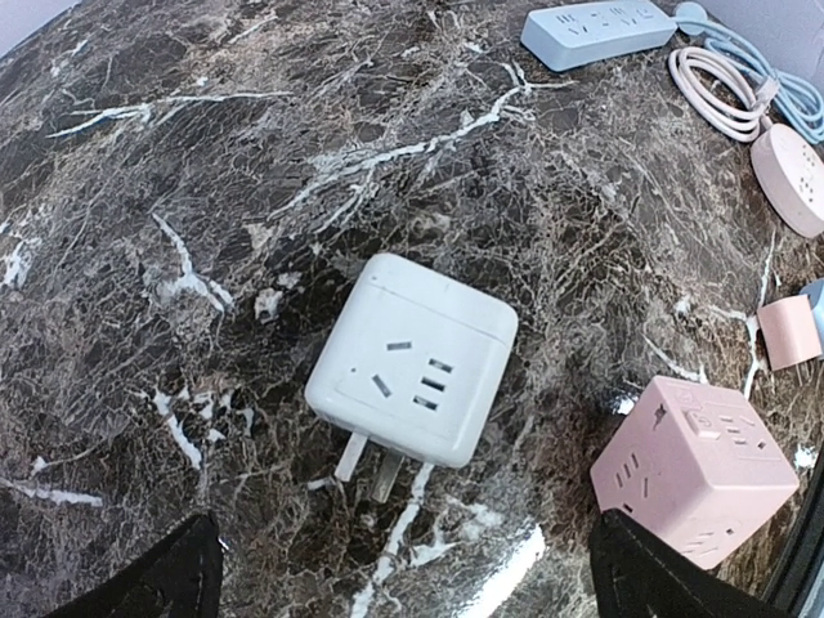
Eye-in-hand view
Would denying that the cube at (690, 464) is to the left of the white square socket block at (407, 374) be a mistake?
No
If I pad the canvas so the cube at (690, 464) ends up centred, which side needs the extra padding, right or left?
Right
